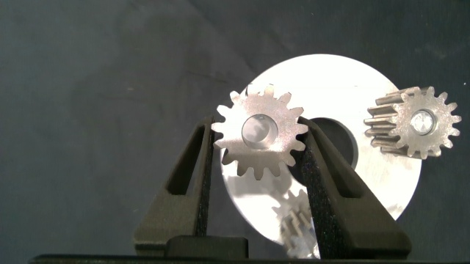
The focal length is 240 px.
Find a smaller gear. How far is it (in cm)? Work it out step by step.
Location: (412, 121)
Endpoints: (412, 87), (412, 157)
Size in the image = 157 - 87 = 70 px
Actual size ~ 4.4 cm
Distance from the camera = focal length * actual size / size in the image = 240 * 4.4 / 70 = 15.1 cm
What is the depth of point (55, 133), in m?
0.176
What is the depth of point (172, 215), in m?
0.070
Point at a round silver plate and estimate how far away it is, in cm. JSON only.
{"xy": [335, 86], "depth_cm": 16.9}
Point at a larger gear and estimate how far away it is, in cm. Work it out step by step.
Location: (261, 149)
Endpoints: (217, 140), (300, 123)
Size in the image = sqrt((300 - 217)**2 + (140 - 123)**2) = 85 px
Actual size ~ 3.7 cm
Distance from the camera = focal length * actual size / size in the image = 240 * 3.7 / 85 = 10.4 cm
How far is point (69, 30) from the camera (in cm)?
17.7
